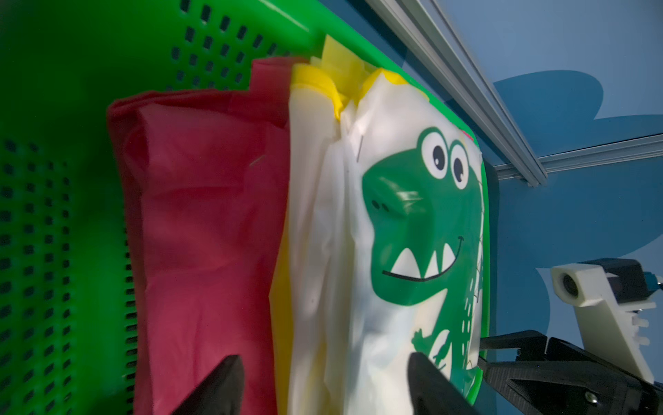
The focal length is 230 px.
Operator: In the wrist view, how should the gripper be shifted to sit in line with the yellow sheet at 333,90 in inches? Just the number. Use signs: + is right and up.
Robot: [+0.1, +3.5]
Operator: Robot, how far forward along the approach axis is the yellow sheet at 333,90 from your fingertips in inches? Just the number.
Robot: 1.9
